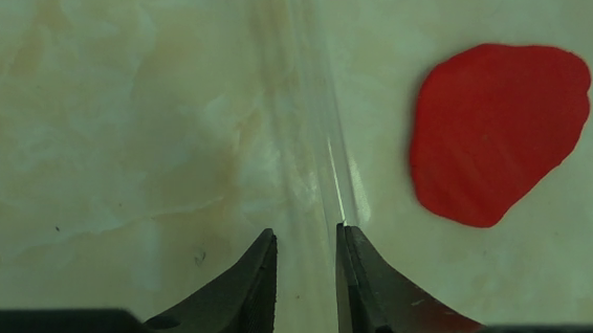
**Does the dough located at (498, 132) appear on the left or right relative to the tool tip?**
right

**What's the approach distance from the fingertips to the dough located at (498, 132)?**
3.0in

